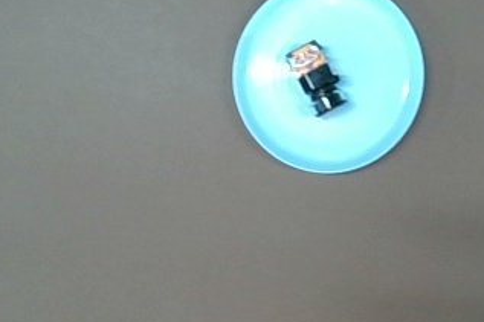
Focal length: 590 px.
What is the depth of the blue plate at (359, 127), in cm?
57.5
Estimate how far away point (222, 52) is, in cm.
59.4
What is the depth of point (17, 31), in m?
0.600
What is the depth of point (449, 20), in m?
0.578
